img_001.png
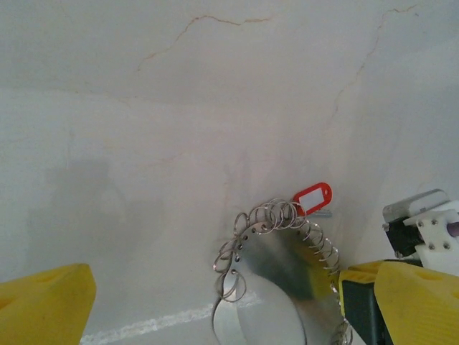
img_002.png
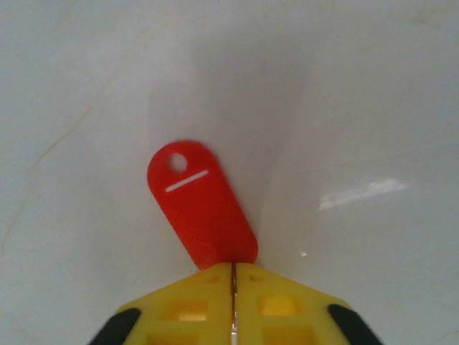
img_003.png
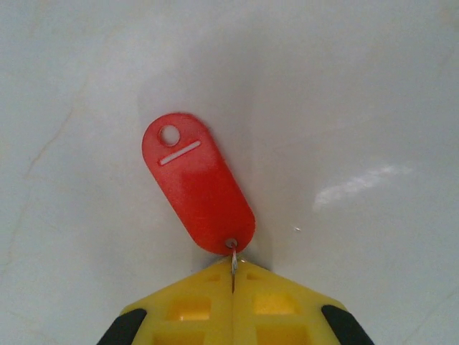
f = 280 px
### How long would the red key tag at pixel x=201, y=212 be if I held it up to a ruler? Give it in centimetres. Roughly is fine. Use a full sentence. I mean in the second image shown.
Measured along its longest side, the red key tag at pixel x=201, y=212 is about 4cm.

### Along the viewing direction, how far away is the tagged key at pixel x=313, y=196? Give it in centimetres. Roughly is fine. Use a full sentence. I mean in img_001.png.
Measured from the camera, the tagged key at pixel x=313, y=196 is 26cm away.

